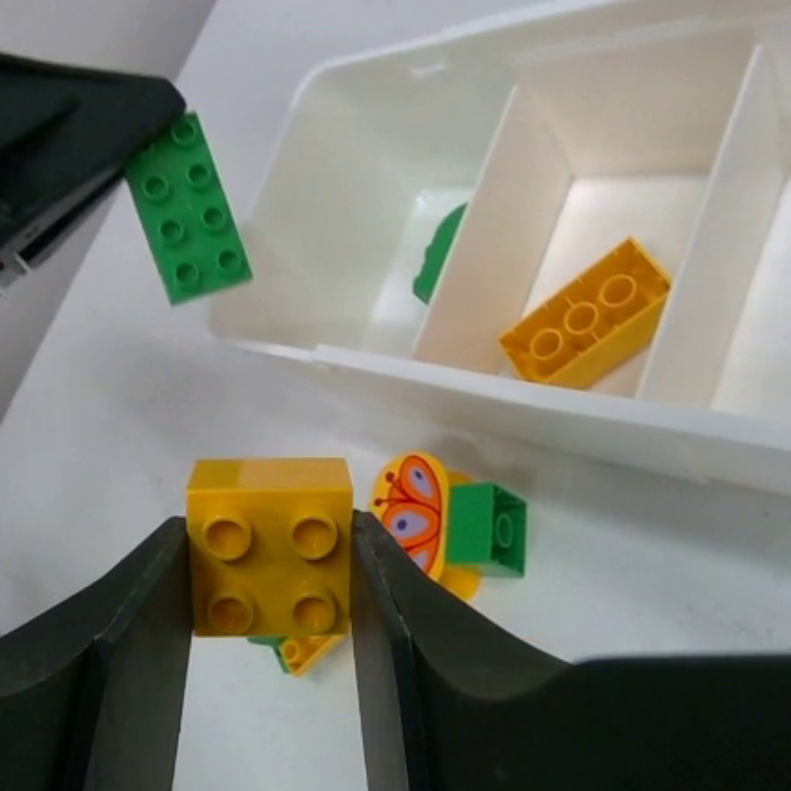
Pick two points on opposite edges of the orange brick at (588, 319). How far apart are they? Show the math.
True span: about 3.8 cm
Endpoints: (563, 286), (621, 363)
Span in the image = sqrt((621 - 563)^2 + (363 - 286)^2) = 96 px
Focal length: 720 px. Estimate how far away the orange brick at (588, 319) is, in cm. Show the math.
Distance from the camera = focal length * true span / span in the image = 720 * 3.8 / 96 = 28.5 cm
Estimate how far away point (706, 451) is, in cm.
19.1
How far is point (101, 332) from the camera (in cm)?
58.4
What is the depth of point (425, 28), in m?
0.436
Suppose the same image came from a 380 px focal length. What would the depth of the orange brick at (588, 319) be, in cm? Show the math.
Distance from the camera = focal length * true span / span in the image = 380 * 3.8 / 96 = 15.0 cm
